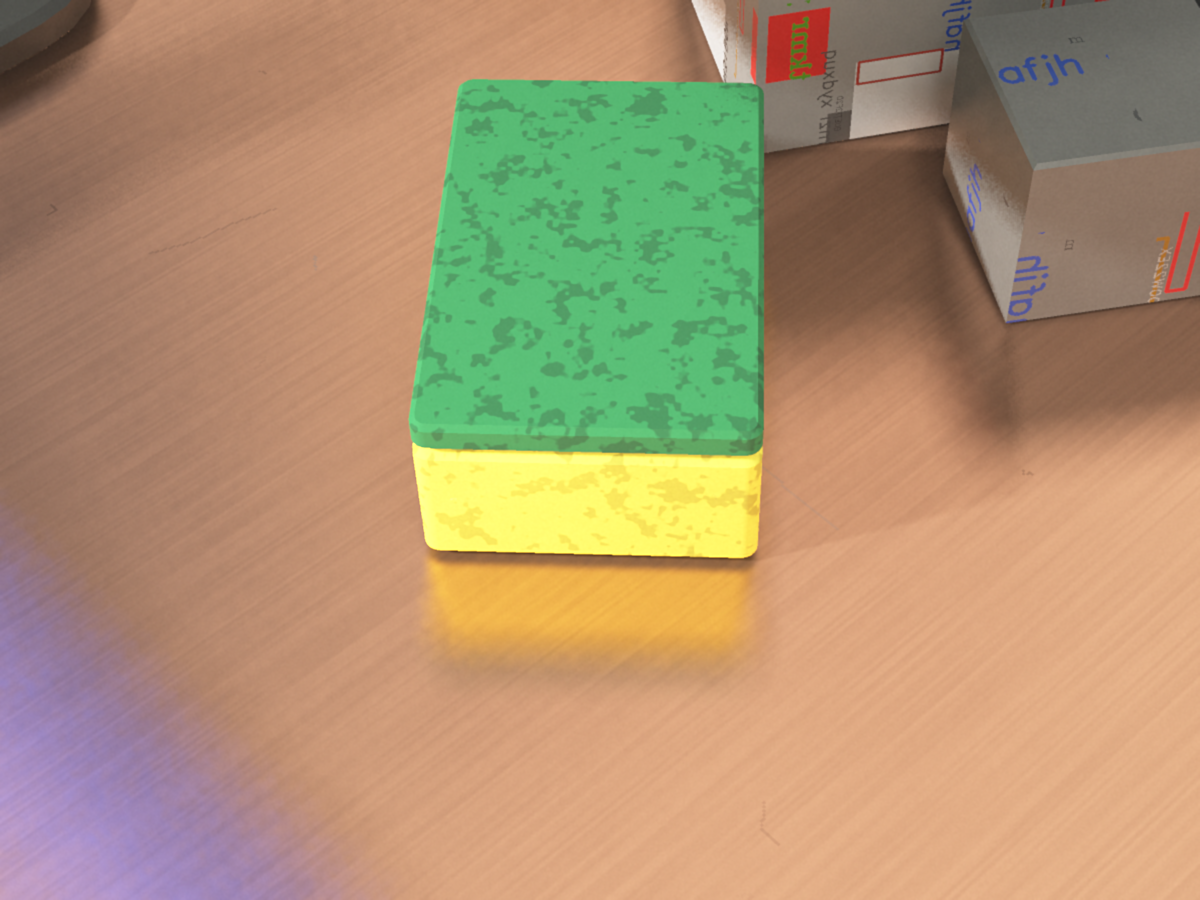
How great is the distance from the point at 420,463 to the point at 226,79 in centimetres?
14.2

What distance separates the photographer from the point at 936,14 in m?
0.402

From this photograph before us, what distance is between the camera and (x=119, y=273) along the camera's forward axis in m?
0.403

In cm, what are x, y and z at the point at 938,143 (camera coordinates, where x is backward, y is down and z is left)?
(-42.1, -6.3, -6.9)

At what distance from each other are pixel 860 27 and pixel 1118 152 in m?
0.065

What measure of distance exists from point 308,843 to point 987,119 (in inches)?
7.07

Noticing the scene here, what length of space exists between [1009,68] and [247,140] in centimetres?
15.7

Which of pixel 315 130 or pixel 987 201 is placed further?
pixel 315 130

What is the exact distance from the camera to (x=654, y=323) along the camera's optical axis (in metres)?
0.343

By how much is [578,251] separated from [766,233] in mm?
63

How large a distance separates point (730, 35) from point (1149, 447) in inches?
4.83

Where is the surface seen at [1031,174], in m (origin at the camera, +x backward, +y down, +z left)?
(-0.359, -0.048, -0.075)

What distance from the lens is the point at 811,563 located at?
0.352 metres

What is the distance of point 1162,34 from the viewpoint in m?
0.380

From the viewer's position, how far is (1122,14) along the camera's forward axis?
384mm

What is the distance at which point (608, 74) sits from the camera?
0.438 m

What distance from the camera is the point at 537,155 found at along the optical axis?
0.371m

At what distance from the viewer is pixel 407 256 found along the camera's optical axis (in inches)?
15.89

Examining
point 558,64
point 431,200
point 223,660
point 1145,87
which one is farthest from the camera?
point 558,64

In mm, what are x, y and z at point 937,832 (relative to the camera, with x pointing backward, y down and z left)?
(-318, 59, -52)

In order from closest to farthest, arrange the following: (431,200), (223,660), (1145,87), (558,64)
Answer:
(223,660) < (1145,87) < (431,200) < (558,64)
